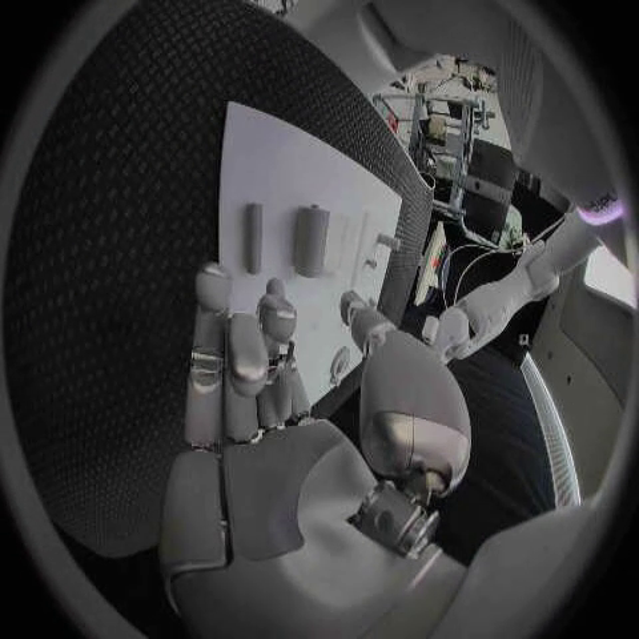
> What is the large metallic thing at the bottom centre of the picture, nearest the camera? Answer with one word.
Hand
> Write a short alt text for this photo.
A grey robot hand reaches toward a white board with grey pieces on it, resting on a dark textured surface.
> Which lies at a shorter distance from the camera: the spot at (284,266) or the spot at (254,132)?
The spot at (254,132)
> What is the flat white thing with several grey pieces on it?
It is a white board or panel.
